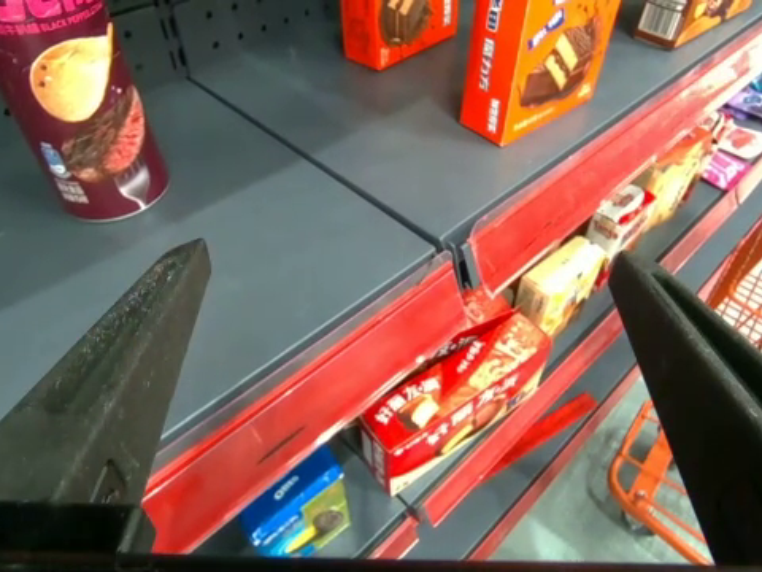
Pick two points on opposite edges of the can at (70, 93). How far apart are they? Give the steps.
Actual size ≈ 5.9 cm
Edges: (18, 120), (127, 65)
Apparent size = √((127 - 18)² + (120 - 65)²) = 122 px
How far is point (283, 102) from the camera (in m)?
0.390
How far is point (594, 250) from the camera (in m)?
0.655
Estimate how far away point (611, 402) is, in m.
1.072
